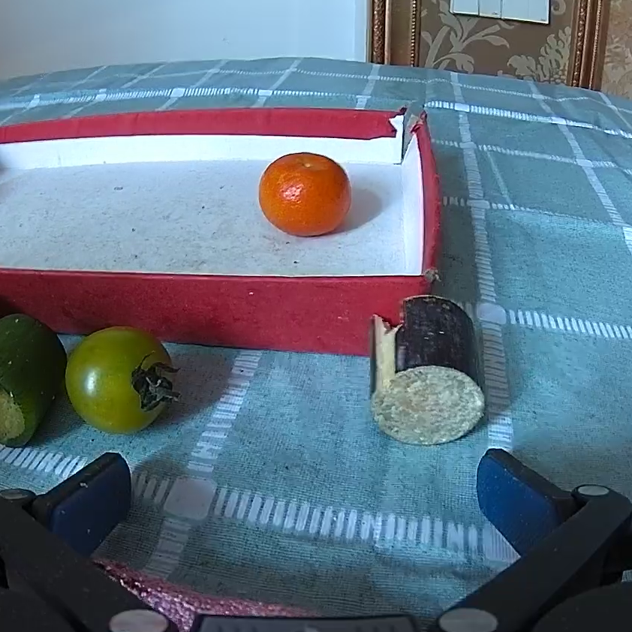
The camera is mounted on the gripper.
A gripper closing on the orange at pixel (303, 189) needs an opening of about 4.4 cm.
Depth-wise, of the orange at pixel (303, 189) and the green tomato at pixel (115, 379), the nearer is the green tomato.
